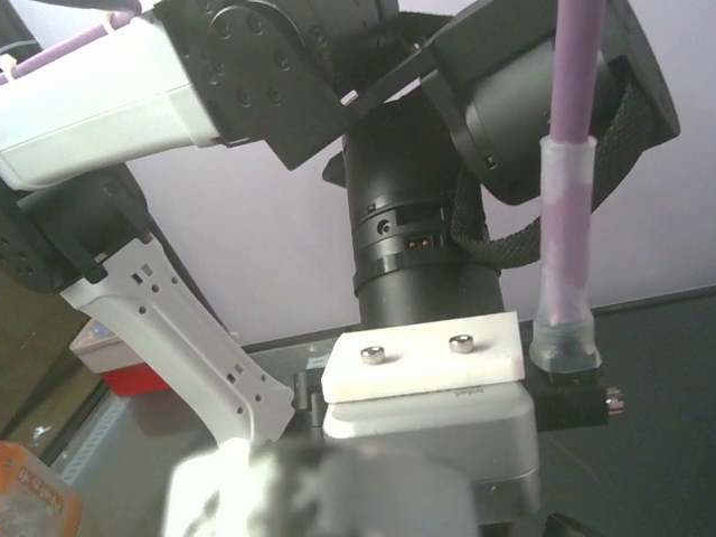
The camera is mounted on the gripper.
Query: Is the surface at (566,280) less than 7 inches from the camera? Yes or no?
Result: Yes
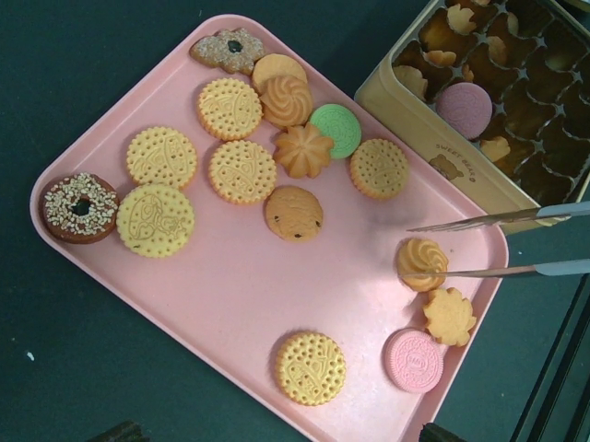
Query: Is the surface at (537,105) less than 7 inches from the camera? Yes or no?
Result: No
